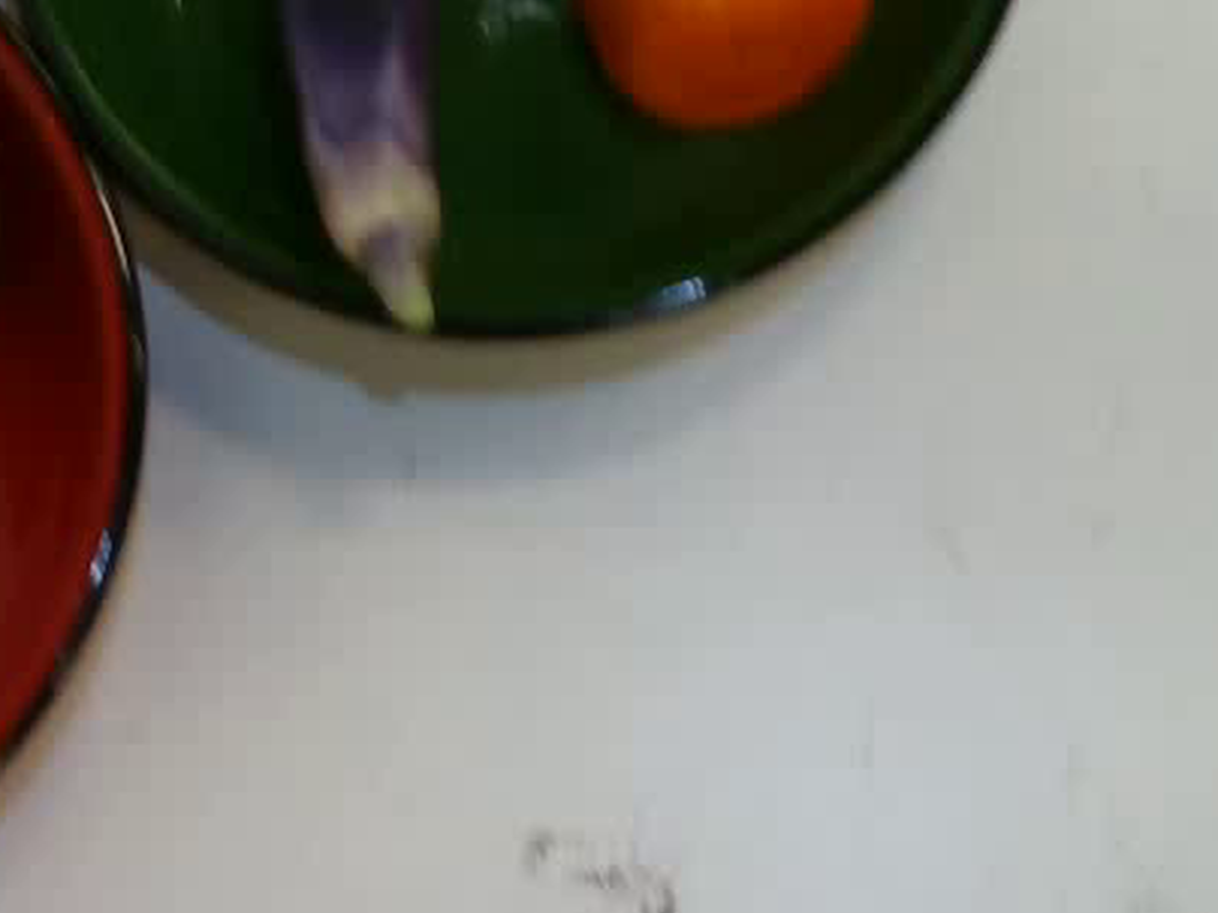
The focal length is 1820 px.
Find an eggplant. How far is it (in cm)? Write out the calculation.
Pixel: (357, 7)
Edge pixels: (303, 141), (430, 138)
Size in the image = sqrt((430 - 303)^2 + (141 - 138)^2) = 127 px
True size: about 2.6 cm
Distance = focal length * true size / size in the image = 1820 * 2.6 / 127 = 37.3 cm
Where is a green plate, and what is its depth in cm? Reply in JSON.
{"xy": [592, 218], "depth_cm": 40.3}
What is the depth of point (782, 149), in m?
0.397
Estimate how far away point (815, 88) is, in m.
0.401
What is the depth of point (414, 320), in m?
0.373
